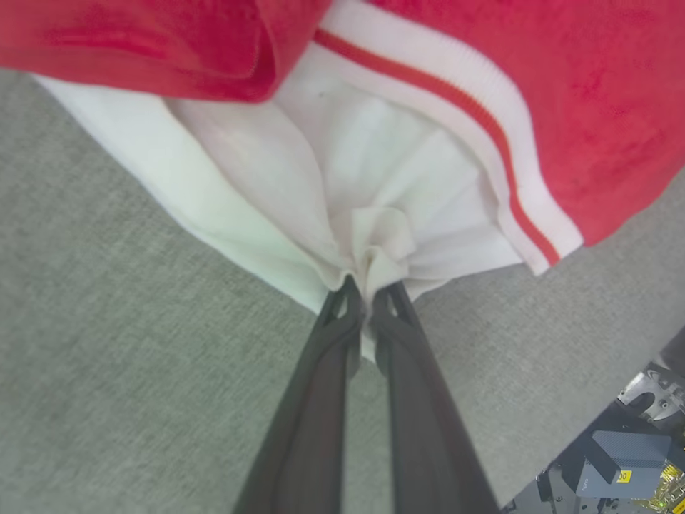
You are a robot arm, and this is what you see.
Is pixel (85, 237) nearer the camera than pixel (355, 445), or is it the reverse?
pixel (85, 237)

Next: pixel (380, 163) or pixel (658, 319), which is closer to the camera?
pixel (380, 163)

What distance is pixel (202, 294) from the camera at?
0.100 m

